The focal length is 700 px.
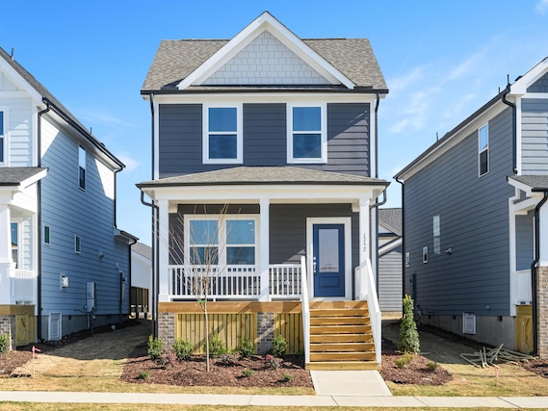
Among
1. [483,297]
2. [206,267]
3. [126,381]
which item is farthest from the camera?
[483,297]

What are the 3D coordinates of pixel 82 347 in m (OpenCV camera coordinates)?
(-5.01, 3.73, 18.36)

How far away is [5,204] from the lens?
16834 mm

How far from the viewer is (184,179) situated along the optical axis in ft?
57.4

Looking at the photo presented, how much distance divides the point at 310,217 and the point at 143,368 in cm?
620

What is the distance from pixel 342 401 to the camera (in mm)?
12441

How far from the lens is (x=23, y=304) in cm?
1785

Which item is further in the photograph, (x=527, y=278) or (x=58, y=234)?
(x=58, y=234)

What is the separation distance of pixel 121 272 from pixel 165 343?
40.7ft

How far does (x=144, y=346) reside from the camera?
1797 centimetres

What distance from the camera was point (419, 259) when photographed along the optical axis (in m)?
26.7

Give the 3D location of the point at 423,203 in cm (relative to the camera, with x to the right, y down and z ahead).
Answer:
(554, -7, 2618)

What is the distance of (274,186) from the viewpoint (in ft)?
55.0

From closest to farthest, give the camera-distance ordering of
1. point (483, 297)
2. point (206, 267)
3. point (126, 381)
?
point (126, 381), point (206, 267), point (483, 297)

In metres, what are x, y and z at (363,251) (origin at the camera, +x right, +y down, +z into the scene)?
(2.18, 1.12, 17.15)

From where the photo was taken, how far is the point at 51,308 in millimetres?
19726

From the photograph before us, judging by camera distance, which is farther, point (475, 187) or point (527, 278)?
point (475, 187)

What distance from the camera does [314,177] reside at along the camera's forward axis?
1748cm

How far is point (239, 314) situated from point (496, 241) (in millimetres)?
7411

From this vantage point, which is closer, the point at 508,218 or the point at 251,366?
the point at 251,366

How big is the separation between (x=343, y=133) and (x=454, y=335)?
7.53 metres

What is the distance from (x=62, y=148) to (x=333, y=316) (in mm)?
9790

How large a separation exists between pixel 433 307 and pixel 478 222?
515cm
